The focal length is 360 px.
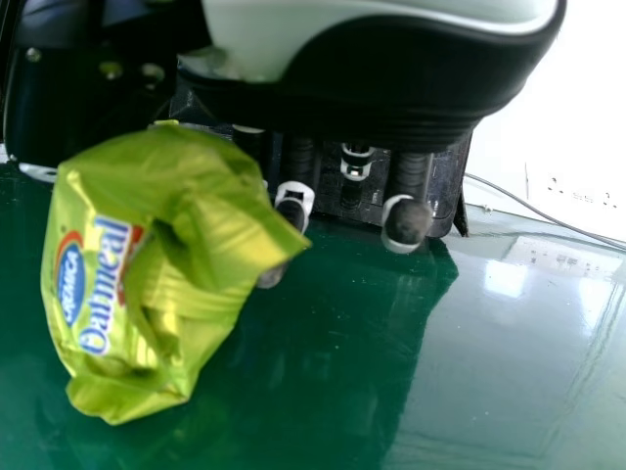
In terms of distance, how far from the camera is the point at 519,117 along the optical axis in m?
0.57

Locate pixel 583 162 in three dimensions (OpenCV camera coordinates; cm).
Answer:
(43.5, -12.1, 56.4)

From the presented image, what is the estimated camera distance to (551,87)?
1.796 ft

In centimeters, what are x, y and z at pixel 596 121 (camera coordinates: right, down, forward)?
(45.9, -19.3, 54.4)

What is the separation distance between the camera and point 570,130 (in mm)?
559

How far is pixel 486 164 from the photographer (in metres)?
0.60

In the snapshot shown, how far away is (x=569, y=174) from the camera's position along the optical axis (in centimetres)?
57.4

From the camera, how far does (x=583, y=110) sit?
1.789 feet

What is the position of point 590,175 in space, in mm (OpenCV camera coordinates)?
(451, -97, 565)

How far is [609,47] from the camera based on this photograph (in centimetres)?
50.5

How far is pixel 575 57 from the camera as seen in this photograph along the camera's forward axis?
525mm

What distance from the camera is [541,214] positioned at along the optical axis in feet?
1.91
